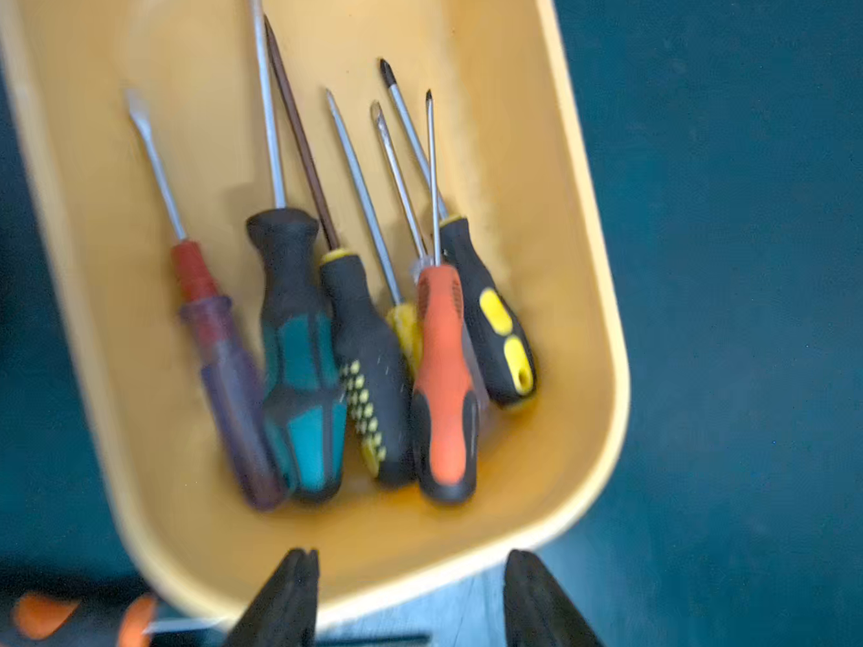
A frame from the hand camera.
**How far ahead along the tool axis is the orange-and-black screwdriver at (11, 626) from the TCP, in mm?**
32 millimeters

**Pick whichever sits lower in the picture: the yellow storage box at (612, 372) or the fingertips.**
the fingertips

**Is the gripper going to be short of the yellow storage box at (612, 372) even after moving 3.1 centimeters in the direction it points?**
yes

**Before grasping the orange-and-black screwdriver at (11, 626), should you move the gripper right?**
no

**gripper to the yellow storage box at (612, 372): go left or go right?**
right

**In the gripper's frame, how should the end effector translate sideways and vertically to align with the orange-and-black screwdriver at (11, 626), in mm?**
145 millimeters to the left and 70 millimeters down

